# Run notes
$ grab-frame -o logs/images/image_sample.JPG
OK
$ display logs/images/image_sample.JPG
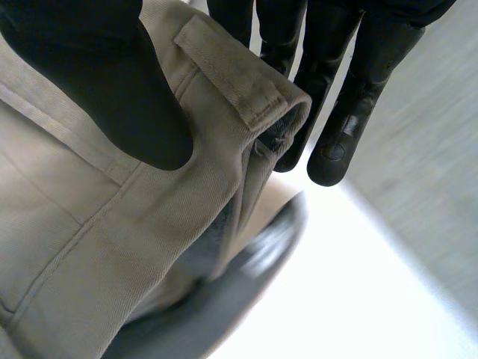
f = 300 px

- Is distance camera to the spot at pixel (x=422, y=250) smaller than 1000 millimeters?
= Yes.
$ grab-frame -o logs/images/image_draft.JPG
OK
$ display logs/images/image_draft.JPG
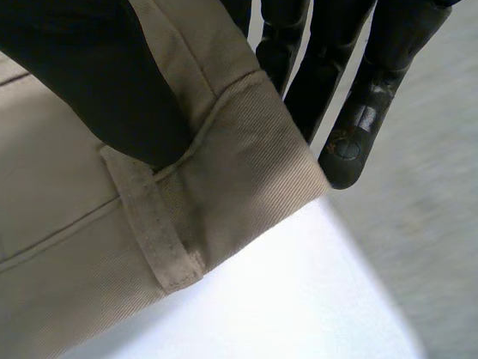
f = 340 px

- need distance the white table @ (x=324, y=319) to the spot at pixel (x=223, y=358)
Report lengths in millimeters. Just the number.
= 209
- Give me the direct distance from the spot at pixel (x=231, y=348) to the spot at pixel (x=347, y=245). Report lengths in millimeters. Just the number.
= 397
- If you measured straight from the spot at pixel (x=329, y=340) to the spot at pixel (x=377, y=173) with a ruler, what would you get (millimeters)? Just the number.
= 331
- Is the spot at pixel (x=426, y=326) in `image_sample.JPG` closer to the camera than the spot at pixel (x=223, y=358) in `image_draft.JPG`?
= No.
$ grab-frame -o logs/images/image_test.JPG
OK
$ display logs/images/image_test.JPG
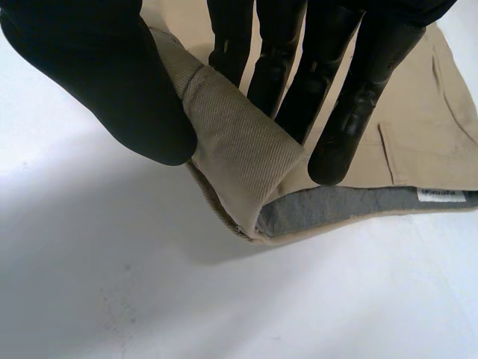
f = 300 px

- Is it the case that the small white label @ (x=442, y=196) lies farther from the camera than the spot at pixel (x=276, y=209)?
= Yes.
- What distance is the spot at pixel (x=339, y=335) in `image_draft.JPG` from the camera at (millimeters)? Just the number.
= 490
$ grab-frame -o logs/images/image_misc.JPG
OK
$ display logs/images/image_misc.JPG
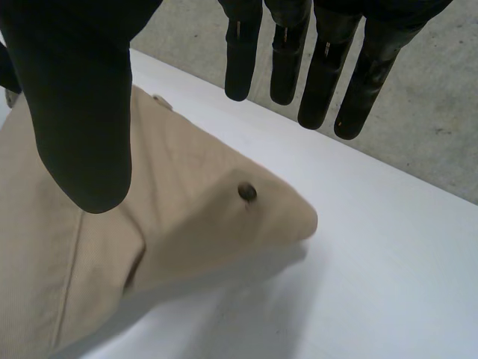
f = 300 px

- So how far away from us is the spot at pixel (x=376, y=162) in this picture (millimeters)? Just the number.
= 639
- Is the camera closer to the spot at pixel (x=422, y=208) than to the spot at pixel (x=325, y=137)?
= Yes.
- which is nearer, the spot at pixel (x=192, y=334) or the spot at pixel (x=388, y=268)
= spot at pixel (x=192, y=334)
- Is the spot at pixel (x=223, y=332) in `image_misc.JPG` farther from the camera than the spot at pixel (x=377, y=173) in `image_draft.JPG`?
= No.
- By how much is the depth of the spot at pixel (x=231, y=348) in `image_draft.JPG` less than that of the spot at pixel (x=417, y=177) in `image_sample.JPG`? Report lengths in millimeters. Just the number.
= 289
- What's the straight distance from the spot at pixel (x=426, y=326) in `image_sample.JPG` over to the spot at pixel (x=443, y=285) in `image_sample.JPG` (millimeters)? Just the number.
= 196
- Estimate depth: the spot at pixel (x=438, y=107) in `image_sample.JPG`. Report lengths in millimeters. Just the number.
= 591
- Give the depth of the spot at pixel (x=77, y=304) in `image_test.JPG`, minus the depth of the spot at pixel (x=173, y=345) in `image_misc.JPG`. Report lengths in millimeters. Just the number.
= -53
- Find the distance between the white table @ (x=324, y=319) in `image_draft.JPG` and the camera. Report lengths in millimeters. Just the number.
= 482
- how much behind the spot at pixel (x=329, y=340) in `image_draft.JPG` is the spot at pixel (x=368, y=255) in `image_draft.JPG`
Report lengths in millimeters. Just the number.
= 225
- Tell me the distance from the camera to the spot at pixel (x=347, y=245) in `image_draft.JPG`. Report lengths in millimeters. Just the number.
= 665
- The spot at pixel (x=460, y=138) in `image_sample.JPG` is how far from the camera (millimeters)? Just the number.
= 577
